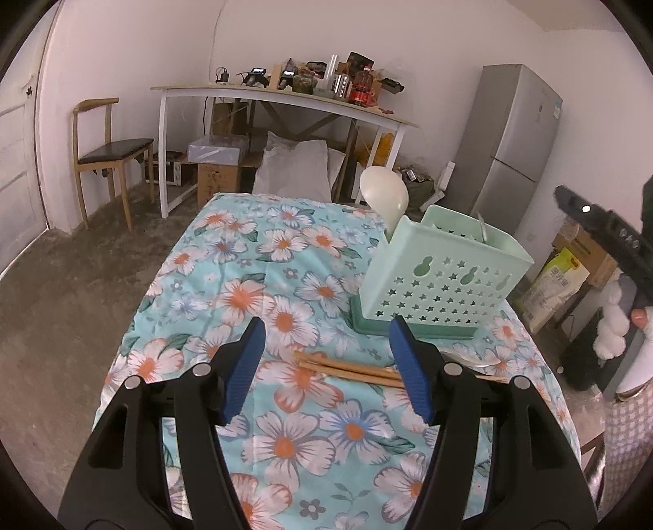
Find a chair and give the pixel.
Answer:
(110, 151)

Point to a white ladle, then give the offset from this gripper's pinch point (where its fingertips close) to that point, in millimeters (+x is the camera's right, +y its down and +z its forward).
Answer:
(383, 195), offset (56, -98, 111)

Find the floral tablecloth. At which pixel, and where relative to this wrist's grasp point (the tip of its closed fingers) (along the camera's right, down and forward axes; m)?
(245, 293), offset (-0.087, 0.001, 0.122)

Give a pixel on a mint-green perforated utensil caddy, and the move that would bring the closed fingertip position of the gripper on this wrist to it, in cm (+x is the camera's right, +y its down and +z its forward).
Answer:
(440,281), offset (11.1, -1.3, 9.9)

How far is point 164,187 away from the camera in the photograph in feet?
3.578

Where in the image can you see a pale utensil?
[468,361]

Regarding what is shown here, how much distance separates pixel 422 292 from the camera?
0.239 metres

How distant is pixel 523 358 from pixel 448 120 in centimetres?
229.5

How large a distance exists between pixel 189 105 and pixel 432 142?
221.7cm

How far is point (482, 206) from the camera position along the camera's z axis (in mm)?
1724

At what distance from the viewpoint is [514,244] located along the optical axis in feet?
0.824

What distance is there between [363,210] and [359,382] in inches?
13.96

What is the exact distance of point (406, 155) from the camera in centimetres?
205.9

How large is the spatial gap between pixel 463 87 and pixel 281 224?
240.0 centimetres

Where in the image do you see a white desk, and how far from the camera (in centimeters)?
(285, 98), 84.3 centimeters

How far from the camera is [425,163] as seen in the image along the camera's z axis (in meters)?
2.097

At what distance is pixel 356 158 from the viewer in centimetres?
181.1

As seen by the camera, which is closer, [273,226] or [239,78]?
[273,226]

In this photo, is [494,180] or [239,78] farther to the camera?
[494,180]

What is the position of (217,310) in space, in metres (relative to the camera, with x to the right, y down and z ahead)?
(-0.110, 0.051, 0.230)

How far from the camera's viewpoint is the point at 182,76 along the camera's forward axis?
1.396 m

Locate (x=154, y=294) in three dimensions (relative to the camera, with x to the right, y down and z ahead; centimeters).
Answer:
(-20.1, 4.1, 23.9)

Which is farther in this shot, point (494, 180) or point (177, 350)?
point (494, 180)
